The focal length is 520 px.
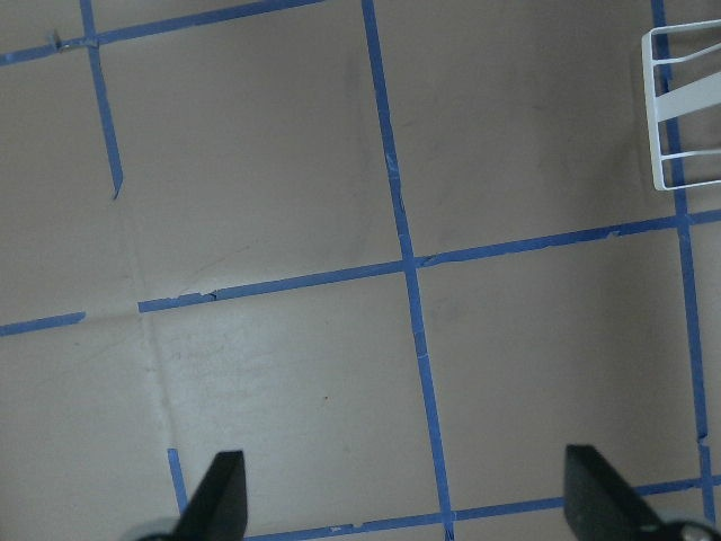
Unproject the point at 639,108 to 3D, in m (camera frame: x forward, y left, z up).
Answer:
(0.441, -0.233, 0.137)

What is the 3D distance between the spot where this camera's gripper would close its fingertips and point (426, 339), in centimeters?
31.5

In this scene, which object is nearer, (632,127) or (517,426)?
(632,127)

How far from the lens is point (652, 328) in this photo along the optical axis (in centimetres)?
46.1

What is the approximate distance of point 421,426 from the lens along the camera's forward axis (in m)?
0.48

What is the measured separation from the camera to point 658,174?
438 millimetres

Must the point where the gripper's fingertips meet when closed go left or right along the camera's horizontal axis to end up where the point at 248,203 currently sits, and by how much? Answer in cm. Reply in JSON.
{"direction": "left", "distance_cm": 11.3}

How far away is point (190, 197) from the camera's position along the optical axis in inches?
18.38

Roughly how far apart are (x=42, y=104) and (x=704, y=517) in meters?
0.71

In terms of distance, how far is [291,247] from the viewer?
468 mm

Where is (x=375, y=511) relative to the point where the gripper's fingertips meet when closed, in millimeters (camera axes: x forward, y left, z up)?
(332, 0, -168)

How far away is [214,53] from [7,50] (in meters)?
0.19

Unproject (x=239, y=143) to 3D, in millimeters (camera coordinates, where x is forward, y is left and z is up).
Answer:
(460, 108, 111)

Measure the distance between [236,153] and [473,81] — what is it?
214mm

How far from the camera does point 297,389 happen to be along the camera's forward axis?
18.98 inches

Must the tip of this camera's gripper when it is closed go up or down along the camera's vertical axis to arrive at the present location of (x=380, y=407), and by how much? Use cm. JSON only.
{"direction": "down", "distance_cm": 6.8}

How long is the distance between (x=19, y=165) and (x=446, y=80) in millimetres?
387

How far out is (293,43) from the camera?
448 mm

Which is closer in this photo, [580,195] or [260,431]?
[580,195]

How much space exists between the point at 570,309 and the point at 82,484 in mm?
485

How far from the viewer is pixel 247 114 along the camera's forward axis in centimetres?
45.6

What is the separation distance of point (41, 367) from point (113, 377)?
70 mm

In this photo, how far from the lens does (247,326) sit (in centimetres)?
47.8

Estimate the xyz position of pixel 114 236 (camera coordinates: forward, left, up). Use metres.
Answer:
(0.474, 0.225, 0.031)

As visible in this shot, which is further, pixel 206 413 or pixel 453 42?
pixel 206 413
